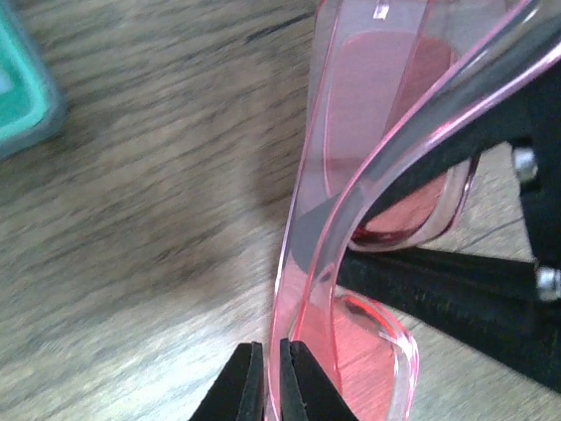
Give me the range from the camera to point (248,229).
The depth is 5.3 inches.

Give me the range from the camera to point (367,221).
The depth is 3.8 inches.

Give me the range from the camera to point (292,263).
The depth is 4.6 inches.

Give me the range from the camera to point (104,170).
The depth is 4.8 inches.

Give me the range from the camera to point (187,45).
The depth is 5.0 inches.

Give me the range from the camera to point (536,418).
The depth is 6.8 inches.

